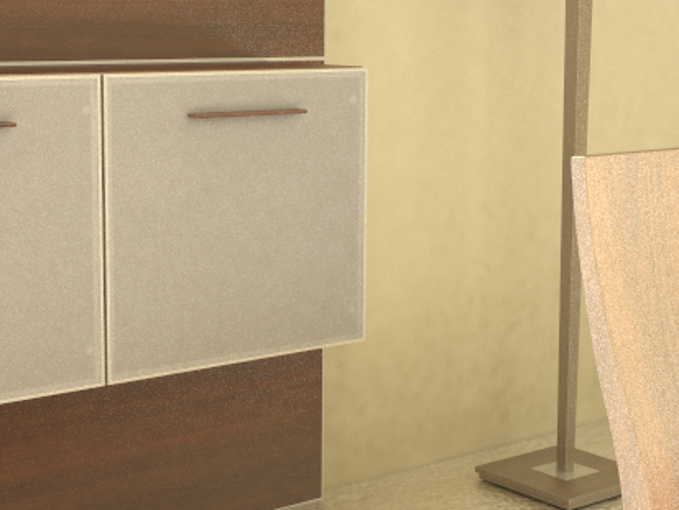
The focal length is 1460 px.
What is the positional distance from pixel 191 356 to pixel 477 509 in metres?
0.97

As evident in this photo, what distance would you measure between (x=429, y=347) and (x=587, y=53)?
84 cm

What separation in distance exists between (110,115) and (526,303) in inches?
64.2

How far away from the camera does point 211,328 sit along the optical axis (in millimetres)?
2797

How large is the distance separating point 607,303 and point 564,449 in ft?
7.48

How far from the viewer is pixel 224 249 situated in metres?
2.79

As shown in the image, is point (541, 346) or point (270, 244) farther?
point (541, 346)

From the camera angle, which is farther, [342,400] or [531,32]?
[531,32]

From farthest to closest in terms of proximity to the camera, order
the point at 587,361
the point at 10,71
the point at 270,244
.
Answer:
the point at 587,361
the point at 270,244
the point at 10,71

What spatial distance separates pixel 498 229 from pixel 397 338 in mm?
422

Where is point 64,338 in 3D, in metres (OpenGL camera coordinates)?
(-0.49, -0.15, -2.60)

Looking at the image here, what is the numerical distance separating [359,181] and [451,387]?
0.96 m

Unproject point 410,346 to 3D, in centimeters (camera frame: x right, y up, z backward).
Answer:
(18, -23, -365)

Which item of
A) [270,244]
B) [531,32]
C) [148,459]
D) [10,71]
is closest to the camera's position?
[10,71]

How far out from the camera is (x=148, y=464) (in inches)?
125

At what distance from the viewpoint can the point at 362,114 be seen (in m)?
2.96

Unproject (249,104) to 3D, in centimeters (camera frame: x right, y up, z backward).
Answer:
(-17, 29, -278)

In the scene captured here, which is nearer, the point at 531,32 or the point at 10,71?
the point at 10,71

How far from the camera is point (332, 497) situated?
350 cm

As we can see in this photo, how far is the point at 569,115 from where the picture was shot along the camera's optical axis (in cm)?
345

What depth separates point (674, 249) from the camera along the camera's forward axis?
143 cm

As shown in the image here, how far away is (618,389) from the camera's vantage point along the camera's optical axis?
1.35 m

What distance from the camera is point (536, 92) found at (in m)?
3.81
